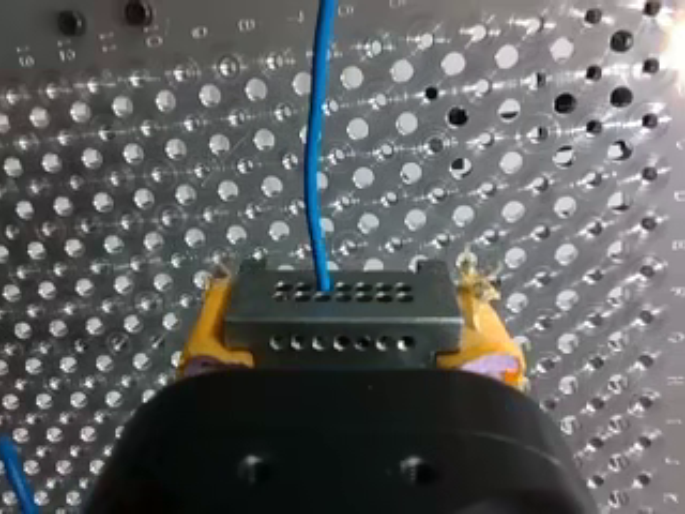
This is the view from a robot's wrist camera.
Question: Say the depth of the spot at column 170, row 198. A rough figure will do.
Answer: Its depth is about 29 cm.

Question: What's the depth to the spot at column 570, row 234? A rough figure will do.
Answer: The camera is 26 cm from the spot at column 570, row 234.

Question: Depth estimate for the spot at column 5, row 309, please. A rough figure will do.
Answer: That's 32 cm.

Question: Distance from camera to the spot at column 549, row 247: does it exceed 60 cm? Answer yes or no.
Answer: No.

